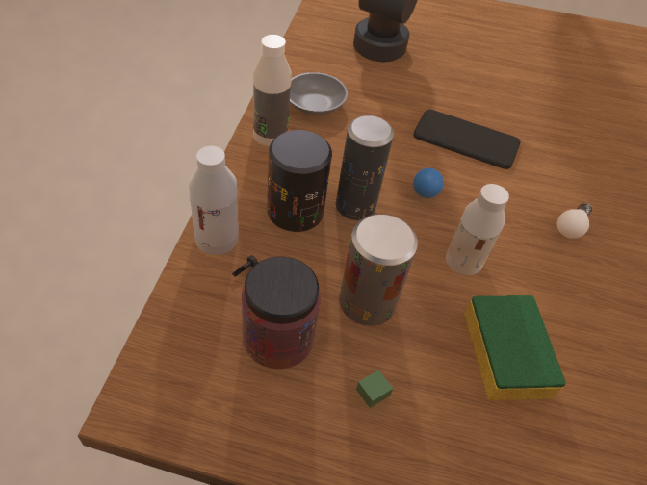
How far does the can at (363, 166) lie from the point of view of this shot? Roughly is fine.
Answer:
69 cm
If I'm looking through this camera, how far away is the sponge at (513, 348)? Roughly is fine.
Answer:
63 cm
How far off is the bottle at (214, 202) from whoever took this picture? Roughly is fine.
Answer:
64 cm
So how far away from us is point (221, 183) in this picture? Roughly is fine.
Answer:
64 cm
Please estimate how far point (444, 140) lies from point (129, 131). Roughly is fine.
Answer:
164 cm
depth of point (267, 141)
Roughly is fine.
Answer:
84 cm
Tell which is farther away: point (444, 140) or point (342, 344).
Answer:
point (444, 140)
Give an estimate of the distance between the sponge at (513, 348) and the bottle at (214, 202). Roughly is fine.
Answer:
35 cm
